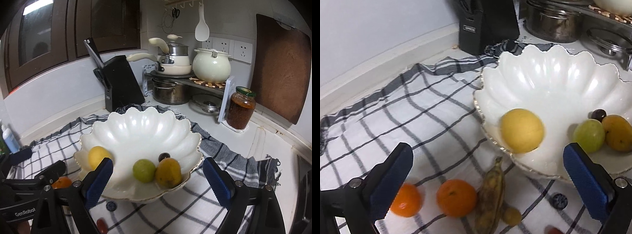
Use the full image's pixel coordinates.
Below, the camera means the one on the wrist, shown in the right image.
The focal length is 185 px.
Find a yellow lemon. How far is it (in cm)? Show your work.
Location: (522, 130)
Edge pixels: (508, 111), (535, 149)
Span in pixels = sqrt((535 - 508)^2 + (149 - 111)^2) = 47 px
Actual span ≈ 6.0 cm
Depth = focal length * actual span / span in pixels = 185 * 6.0 / 47 = 23.6 cm
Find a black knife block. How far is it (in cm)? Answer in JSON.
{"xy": [487, 7], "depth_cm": 39.2}
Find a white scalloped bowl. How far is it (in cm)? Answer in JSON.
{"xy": [550, 79], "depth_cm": 35.5}
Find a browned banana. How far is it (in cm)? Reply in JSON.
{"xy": [490, 199], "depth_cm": 18.2}
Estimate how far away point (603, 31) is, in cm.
51.5
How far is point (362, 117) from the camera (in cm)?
30.2
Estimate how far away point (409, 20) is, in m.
0.399
